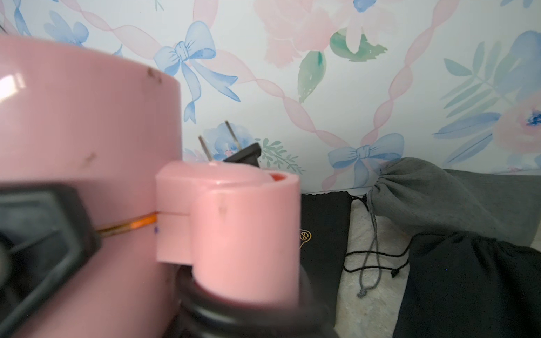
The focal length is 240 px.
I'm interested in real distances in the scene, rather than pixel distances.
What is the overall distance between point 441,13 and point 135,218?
0.432 m

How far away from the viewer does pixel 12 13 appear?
0.471 m

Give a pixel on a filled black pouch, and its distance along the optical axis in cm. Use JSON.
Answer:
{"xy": [477, 313], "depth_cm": 23.9}

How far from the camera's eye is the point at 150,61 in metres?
0.468

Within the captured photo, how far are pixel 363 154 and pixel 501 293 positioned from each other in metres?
0.283

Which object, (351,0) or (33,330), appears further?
(351,0)

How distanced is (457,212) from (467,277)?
0.120 meters

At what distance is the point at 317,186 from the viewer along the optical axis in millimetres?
552

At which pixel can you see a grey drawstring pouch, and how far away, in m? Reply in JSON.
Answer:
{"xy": [442, 193], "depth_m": 0.383}

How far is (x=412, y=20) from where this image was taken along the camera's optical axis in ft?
1.143

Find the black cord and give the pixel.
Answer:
(248, 328)

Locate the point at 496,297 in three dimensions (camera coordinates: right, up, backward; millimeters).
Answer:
(215, -115, -239)

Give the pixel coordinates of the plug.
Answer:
(241, 152)

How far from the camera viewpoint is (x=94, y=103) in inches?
2.15

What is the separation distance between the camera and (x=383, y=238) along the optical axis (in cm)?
45.6

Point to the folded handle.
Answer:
(244, 229)

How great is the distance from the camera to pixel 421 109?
41.5 centimetres

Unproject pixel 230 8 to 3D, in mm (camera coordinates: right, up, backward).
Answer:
(-66, 239, -383)

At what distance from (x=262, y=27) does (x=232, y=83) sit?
0.107m

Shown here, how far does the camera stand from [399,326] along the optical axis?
30.6 cm

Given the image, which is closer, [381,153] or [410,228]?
[410,228]

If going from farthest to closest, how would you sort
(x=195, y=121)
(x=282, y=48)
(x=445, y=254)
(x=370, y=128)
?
(x=195, y=121)
(x=370, y=128)
(x=282, y=48)
(x=445, y=254)
